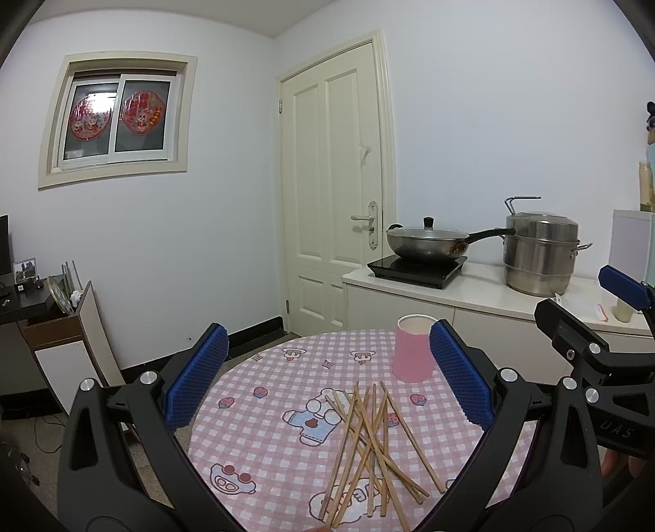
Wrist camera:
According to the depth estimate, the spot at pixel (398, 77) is 3.4 feet from the camera.
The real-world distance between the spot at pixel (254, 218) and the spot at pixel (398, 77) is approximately 4.3 feet.
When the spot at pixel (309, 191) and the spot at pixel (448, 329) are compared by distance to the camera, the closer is the spot at pixel (448, 329).
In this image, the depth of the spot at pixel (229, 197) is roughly 5.1 feet.
